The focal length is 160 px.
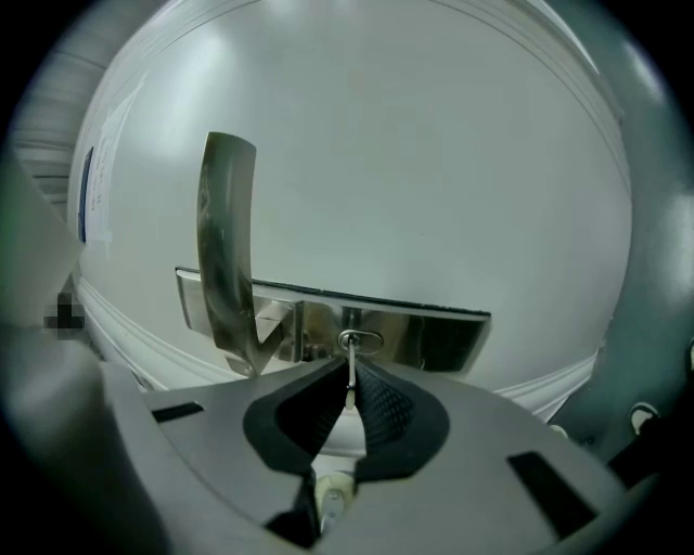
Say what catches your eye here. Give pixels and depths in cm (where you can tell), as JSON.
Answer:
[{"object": "keyhole", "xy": [359, 340], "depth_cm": 13.6}, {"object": "steel lock plate", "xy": [434, 338], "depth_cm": 13.3}, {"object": "thin silver key", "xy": [350, 369]}, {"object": "lever handle", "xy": [228, 250], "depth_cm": 5.7}]

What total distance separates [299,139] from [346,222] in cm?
7.7

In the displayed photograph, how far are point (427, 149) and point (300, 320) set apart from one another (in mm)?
169

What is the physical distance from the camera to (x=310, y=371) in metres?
0.08

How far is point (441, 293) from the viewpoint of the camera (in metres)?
0.13

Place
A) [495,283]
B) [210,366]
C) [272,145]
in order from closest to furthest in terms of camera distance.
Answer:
1. [272,145]
2. [495,283]
3. [210,366]

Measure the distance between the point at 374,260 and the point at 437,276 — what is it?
0.06 meters

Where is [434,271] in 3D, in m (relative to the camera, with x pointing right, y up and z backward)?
(0.070, 0.005, -0.125)

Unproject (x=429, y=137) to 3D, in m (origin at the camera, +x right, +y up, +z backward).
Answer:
(0.063, 0.111, -0.098)

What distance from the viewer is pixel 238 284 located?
2.56 inches

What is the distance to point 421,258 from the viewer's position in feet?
0.40

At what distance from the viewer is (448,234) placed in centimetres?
11.7

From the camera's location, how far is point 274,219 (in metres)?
0.12

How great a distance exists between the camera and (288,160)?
0.347ft

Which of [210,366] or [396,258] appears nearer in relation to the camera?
[396,258]

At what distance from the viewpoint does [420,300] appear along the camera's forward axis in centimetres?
13.2

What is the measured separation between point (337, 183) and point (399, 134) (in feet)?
0.21

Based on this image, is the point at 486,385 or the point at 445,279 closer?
the point at 445,279
